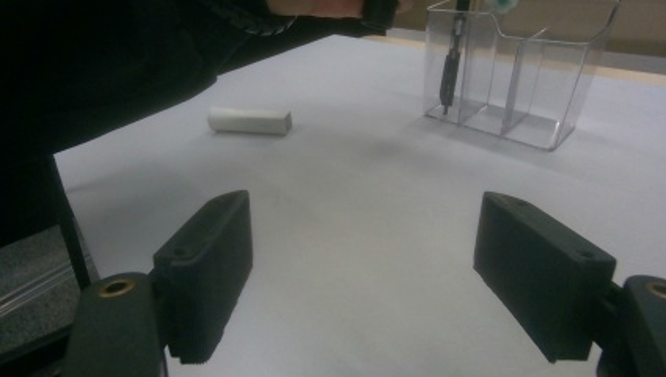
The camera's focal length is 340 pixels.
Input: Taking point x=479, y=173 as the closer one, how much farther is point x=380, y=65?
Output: 22.4cm
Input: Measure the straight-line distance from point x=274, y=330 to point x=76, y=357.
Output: 14.3cm
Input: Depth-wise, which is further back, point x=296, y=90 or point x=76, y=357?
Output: Point x=296, y=90
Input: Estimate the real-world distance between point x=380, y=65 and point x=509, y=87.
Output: 25.0cm
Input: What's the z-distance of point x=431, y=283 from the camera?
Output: 19.3cm
